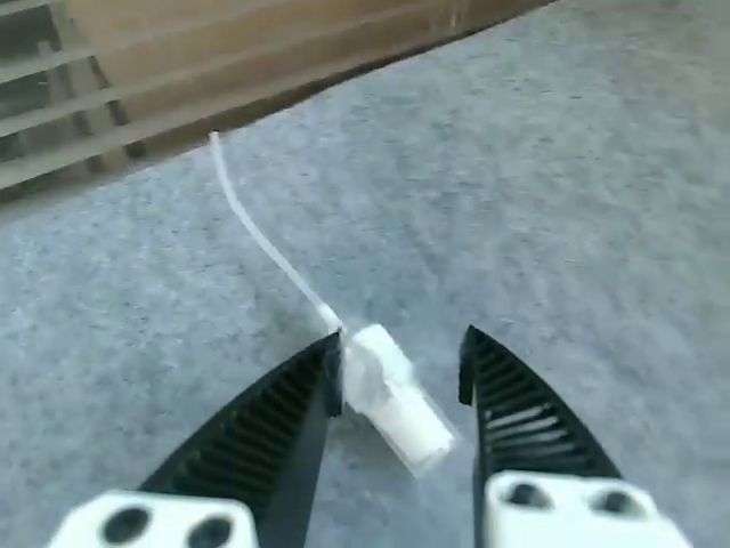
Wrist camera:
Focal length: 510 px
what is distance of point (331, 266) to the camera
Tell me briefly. Point (331, 266) lies at roughly 17.7cm from the camera.
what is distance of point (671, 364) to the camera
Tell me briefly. Point (671, 364) lies at roughly 15.5cm from the camera.
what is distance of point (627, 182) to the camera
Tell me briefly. Point (627, 182) lies at roughly 18.8cm from the camera.
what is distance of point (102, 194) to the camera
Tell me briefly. Point (102, 194) lies at roughly 19.9cm from the camera.
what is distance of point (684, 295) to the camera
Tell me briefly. Point (684, 295) lies at roughly 16.6cm from the camera.
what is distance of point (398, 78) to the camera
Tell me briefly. Point (398, 78) lies at roughly 21.8cm from the camera.
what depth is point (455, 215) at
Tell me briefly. From the lens, point (455, 215) is about 18.4cm away.
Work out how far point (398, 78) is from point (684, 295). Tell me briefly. Point (398, 78) and point (684, 295) sit about 13.6cm from each other.
